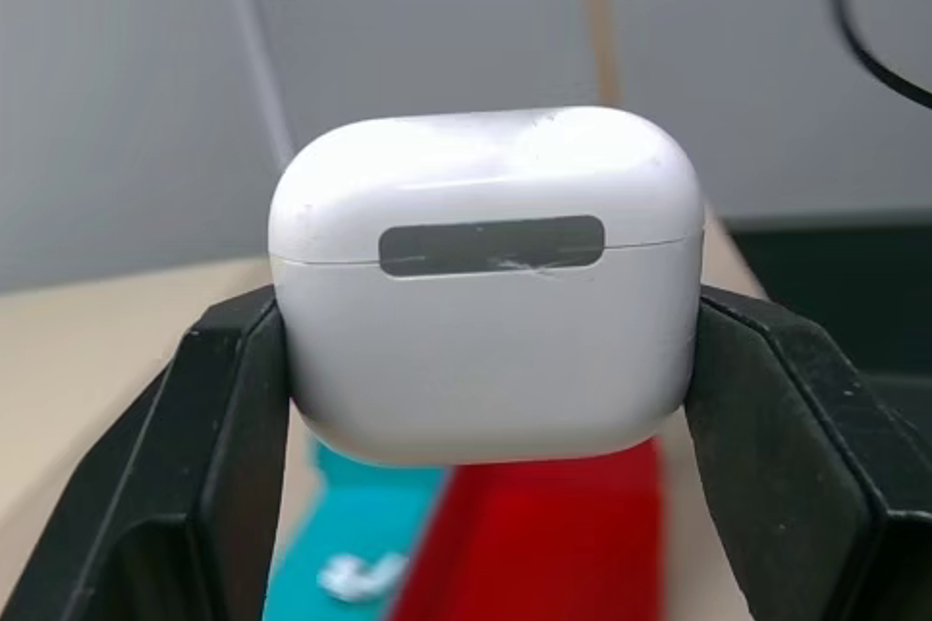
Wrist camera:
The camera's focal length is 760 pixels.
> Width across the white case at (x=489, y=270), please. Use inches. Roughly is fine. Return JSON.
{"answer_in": 2}
